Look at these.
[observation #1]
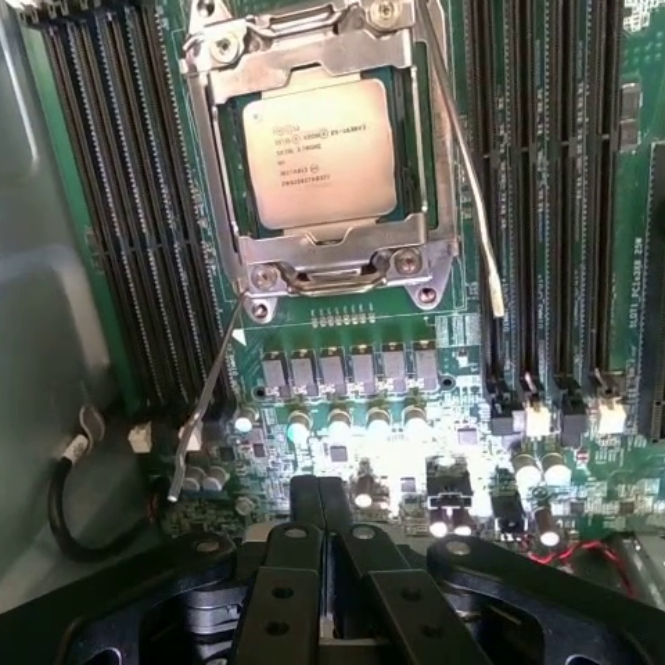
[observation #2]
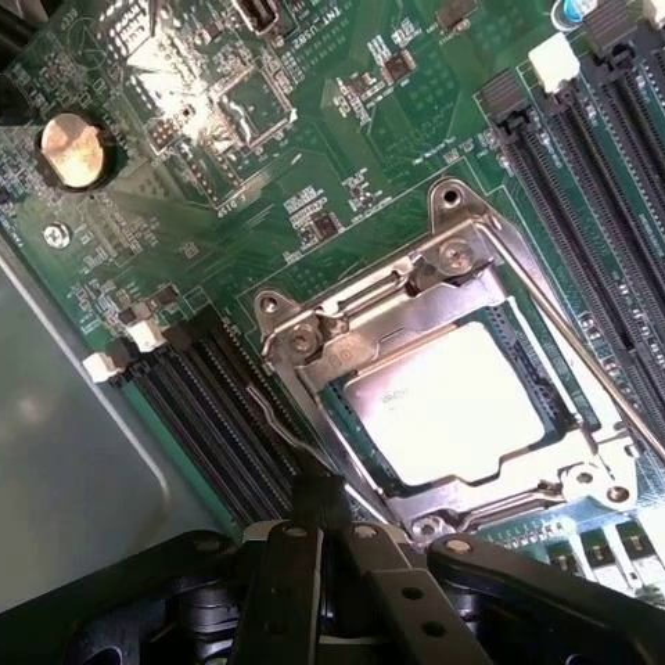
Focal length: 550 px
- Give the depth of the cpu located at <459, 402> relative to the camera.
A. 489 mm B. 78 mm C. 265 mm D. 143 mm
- D
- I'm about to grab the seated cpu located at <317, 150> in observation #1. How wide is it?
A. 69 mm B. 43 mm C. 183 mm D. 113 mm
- B
